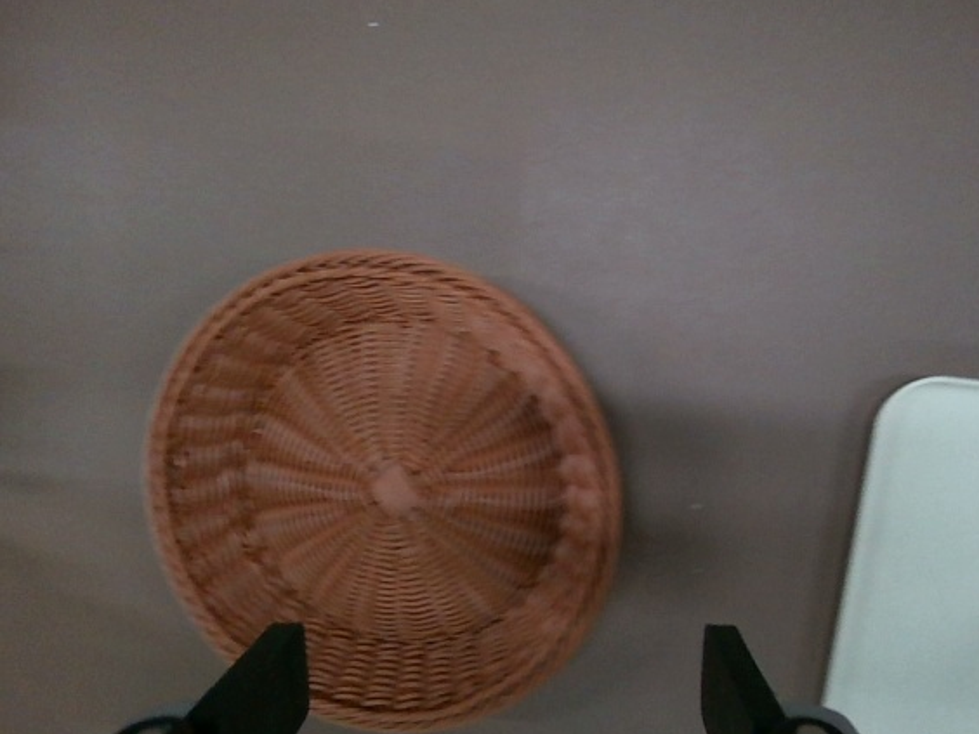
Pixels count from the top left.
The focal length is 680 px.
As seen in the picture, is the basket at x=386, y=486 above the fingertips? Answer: Yes.
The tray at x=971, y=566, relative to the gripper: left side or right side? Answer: I'm going with right.
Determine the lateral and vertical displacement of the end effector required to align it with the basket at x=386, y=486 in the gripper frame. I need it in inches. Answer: It's 3.9 inches to the left and 1.5 inches down.
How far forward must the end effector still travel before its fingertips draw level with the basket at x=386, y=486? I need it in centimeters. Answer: 27.1 centimeters along the approach axis.
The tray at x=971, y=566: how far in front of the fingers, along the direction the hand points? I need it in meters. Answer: It's 0.236 meters.
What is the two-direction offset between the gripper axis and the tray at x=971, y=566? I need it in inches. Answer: To center the tray at x=971, y=566 on the tool axis, the gripper moves 10.5 inches to the right and 3.1 inches down.
